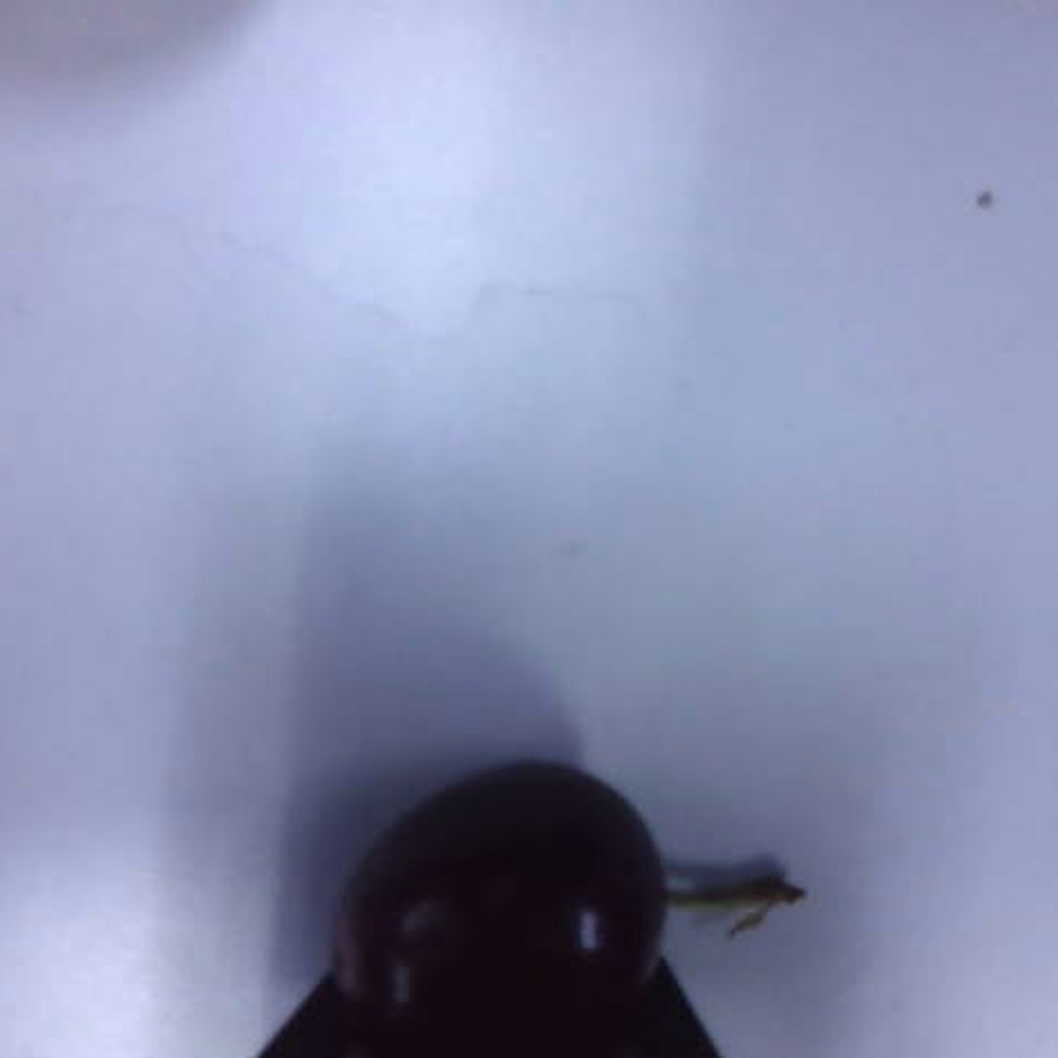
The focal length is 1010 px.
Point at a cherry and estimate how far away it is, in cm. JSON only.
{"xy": [502, 918], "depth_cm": 7.9}
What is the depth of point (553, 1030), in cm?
7.8
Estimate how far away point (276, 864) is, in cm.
10.0
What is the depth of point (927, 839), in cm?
10.4
